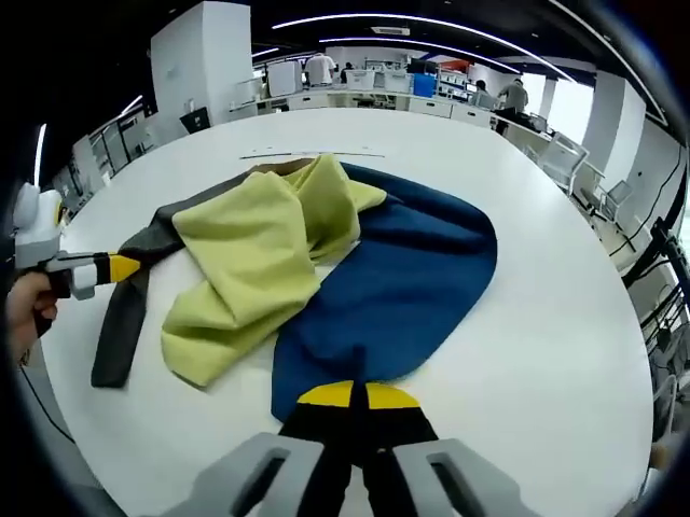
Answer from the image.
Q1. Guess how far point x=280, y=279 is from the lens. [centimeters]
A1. It's roughly 13.9 cm from the lens.

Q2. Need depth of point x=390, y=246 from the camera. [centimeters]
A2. 19.0 cm or so.

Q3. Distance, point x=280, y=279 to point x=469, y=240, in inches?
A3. Straight line: 6.1 in.

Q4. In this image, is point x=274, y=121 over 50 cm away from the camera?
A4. Yes

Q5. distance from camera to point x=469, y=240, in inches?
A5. Somewhere near 7.0 in.

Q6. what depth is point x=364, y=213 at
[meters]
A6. Approximately 0.204 m.

